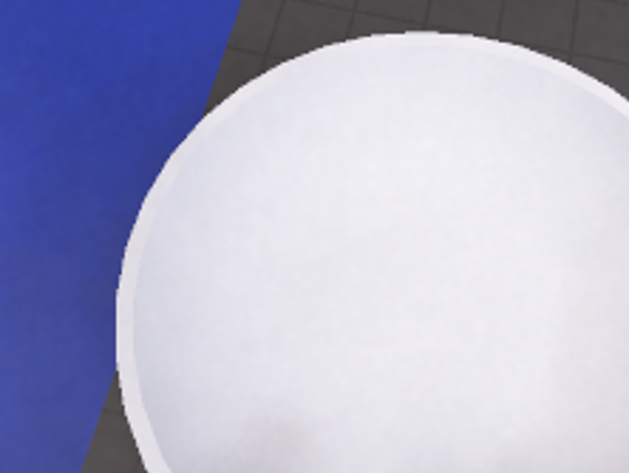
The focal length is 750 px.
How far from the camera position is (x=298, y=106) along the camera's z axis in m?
0.150

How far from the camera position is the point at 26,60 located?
0.178 meters

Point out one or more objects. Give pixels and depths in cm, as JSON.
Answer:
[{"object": "bowl", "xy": [440, 346], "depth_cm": 14.8}]

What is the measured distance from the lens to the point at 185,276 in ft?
0.464

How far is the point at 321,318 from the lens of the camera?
0.150m

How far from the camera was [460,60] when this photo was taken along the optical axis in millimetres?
150
